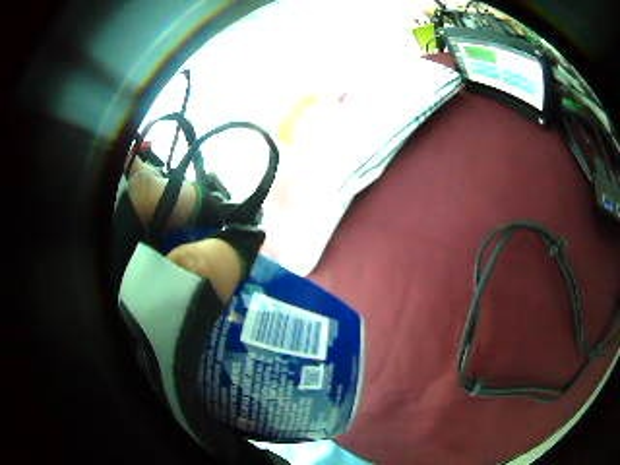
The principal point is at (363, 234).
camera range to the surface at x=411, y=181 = 143 millimeters
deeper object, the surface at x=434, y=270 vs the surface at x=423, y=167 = the surface at x=423, y=167
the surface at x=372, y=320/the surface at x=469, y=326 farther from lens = the surface at x=372, y=320
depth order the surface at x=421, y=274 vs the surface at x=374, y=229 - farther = the surface at x=374, y=229
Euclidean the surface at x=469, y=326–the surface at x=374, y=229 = 121 millimeters
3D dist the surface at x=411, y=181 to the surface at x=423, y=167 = 18 millimeters
